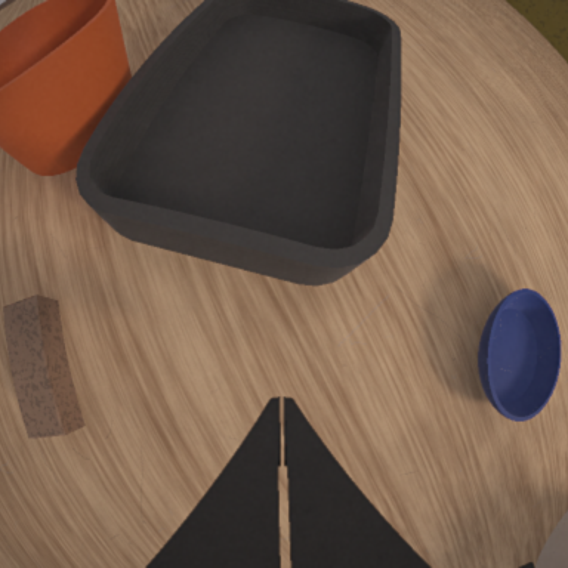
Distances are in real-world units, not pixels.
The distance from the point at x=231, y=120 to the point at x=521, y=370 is 22 centimeters.
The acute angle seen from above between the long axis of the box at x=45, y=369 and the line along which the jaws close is 74 deg.
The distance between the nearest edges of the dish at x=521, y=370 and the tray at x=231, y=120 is 7 centimeters.
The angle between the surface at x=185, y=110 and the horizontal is 0 deg.
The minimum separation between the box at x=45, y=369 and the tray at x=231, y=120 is 5 centimeters.
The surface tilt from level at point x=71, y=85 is 87 deg.
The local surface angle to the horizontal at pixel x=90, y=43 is 88 deg.
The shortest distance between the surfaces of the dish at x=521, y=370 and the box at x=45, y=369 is 19 centimeters.
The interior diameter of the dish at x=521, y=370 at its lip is 7 centimeters.
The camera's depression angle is 77 deg.
